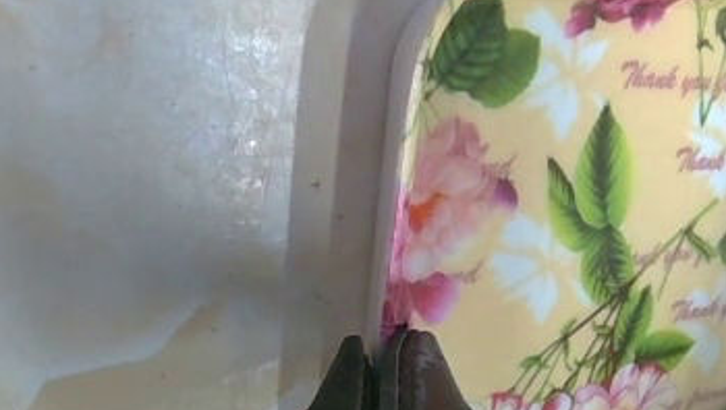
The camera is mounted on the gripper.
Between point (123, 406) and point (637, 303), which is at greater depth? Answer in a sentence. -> That's point (637, 303).
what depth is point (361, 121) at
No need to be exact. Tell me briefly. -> Estimated at 144 mm.
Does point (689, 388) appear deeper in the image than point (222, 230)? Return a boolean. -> true
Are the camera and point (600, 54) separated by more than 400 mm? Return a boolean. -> false
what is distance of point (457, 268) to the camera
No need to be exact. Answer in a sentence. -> The depth is 163 mm.
